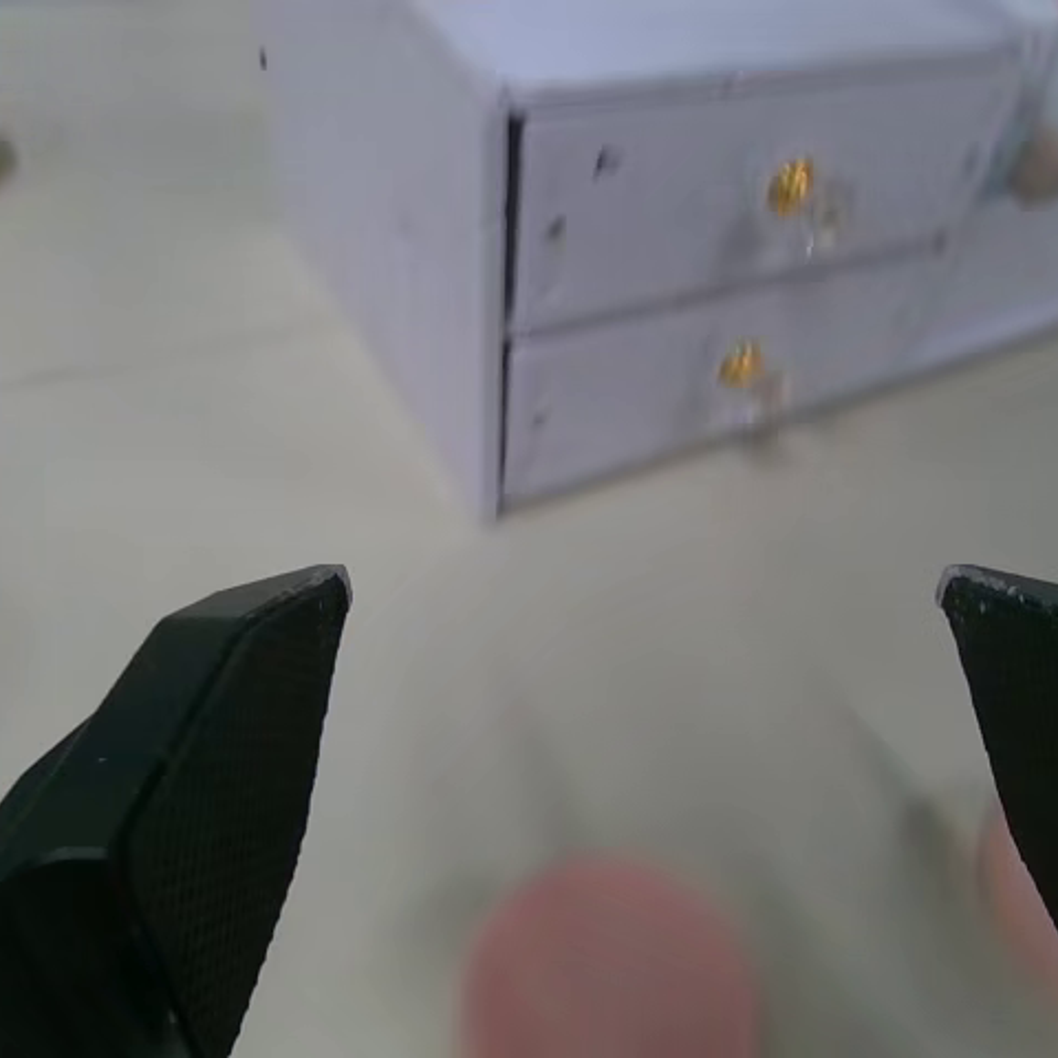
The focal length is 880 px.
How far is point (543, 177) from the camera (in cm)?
18.3
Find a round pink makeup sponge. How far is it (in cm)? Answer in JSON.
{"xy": [602, 959], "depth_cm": 15.6}
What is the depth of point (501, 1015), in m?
0.148
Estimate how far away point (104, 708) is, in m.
0.065
